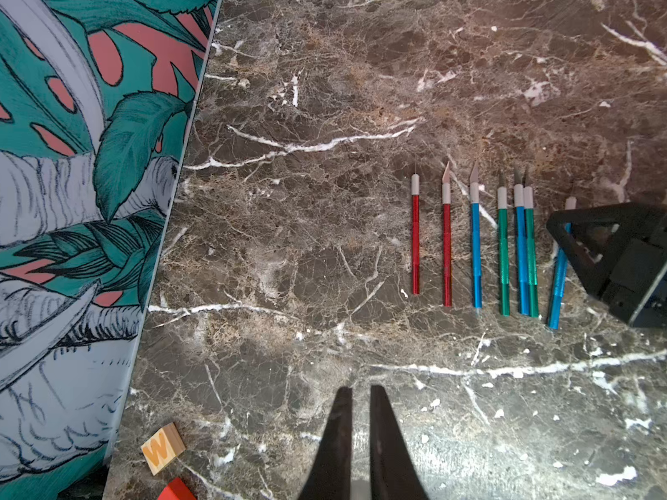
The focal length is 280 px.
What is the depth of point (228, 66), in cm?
36.5
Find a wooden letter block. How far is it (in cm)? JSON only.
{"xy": [163, 446], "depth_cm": 27.6}
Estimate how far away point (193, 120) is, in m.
0.359
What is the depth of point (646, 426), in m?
0.228
